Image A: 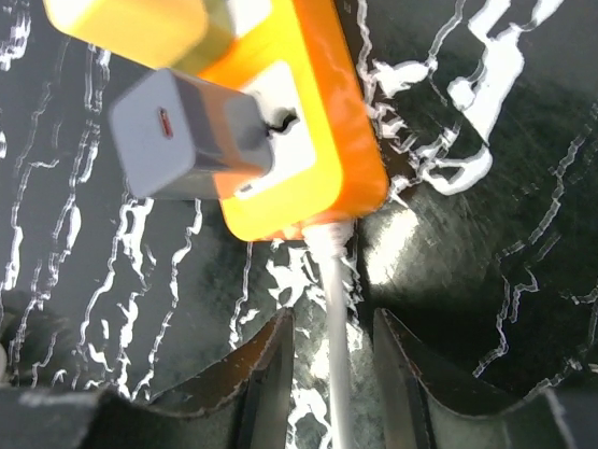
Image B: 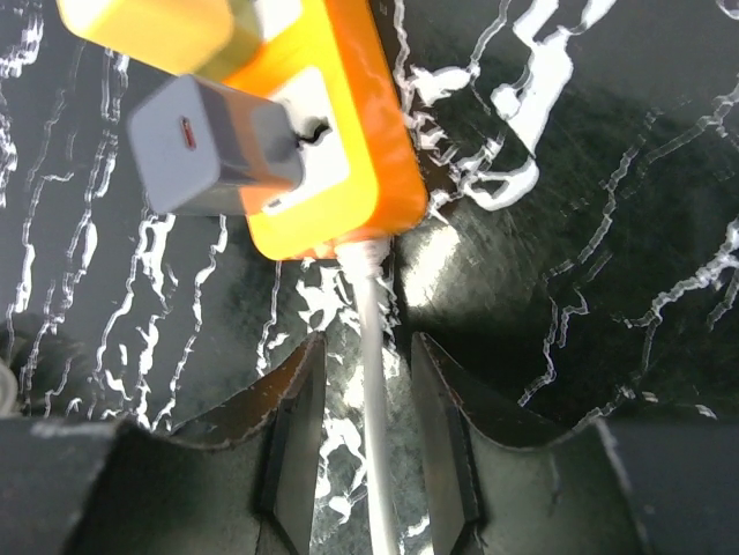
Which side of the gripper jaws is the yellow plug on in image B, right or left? left
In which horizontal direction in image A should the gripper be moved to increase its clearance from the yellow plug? right
